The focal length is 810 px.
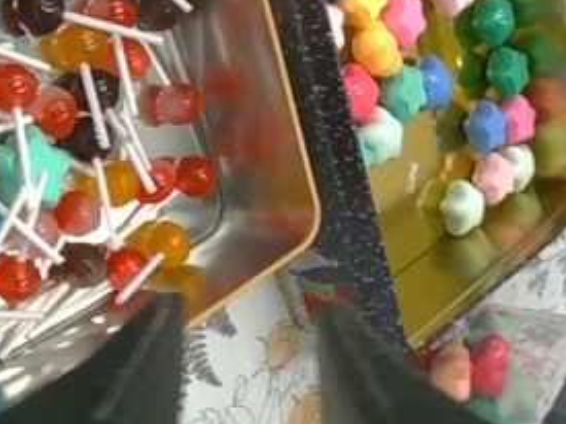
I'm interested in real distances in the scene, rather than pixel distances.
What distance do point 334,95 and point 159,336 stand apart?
0.482 ft

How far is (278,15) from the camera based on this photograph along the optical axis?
250mm

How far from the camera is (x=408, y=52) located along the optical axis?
0.350 m

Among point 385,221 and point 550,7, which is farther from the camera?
point 550,7

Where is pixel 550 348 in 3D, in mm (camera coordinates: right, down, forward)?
(98, 50, 298)

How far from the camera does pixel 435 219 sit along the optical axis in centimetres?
36.9

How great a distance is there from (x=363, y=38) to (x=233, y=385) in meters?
0.140

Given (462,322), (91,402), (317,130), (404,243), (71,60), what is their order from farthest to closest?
(404,243) > (462,322) > (317,130) > (71,60) > (91,402)

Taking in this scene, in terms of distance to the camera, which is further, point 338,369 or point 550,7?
point 550,7

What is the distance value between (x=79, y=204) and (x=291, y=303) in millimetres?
108

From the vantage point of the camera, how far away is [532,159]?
39.9cm

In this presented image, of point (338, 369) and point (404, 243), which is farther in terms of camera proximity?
point (404, 243)

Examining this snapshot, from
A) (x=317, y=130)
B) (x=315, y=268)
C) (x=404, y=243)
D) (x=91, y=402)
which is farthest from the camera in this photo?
(x=404, y=243)

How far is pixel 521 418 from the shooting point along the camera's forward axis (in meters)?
0.302

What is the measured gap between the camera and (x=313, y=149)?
26.3cm

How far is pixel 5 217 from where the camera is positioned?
0.212 m

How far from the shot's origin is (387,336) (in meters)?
0.279

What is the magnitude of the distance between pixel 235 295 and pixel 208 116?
6.9 centimetres

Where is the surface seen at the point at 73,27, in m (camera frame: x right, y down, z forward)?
(-0.061, -0.053, 0.232)

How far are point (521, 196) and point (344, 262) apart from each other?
0.492ft

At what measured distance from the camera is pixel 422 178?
36.2 cm

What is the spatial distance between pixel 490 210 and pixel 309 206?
0.163 m

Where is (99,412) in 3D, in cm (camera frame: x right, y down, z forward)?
(-2.0, 2.2, 8.8)
